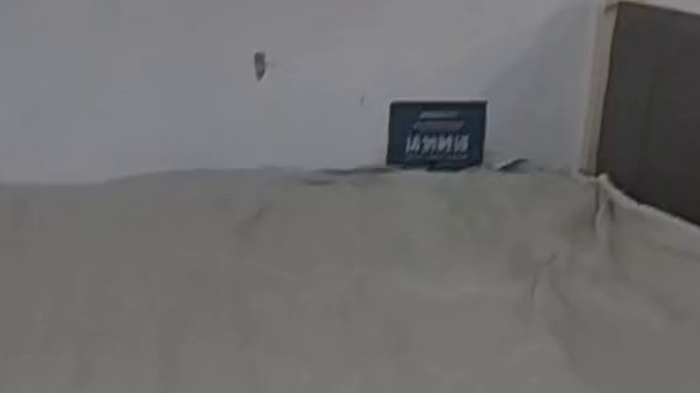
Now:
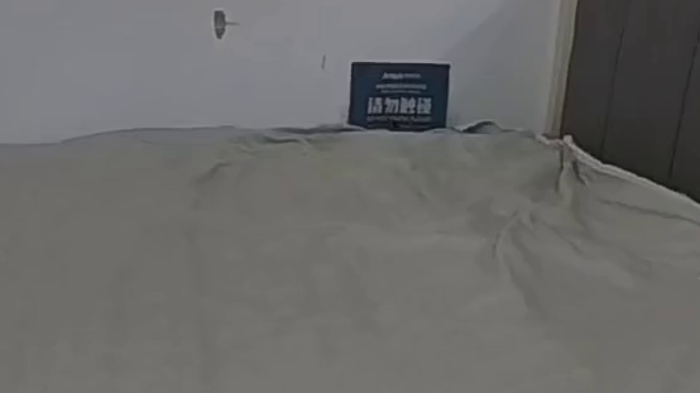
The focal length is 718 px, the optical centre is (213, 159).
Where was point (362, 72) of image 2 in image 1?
[400, 111]
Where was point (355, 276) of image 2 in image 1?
[397, 324]
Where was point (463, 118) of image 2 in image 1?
[499, 155]
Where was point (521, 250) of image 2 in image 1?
[558, 295]
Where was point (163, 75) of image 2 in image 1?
[204, 115]
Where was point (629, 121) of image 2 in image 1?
[664, 159]
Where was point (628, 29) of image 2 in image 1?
[662, 67]
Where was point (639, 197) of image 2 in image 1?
[674, 238]
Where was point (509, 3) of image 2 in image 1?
[544, 39]
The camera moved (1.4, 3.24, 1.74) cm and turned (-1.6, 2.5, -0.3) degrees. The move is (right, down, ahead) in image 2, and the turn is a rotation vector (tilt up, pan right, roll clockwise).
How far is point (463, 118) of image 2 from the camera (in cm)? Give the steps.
Match in image 1: (499, 155)
Lens distortion: too large to triangulate
Depth by eye ≈ 122.6 cm
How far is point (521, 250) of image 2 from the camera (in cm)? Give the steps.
Match in image 1: (558, 295)
Lens distortion: too large to triangulate
Depth by eye ≈ 71.1 cm
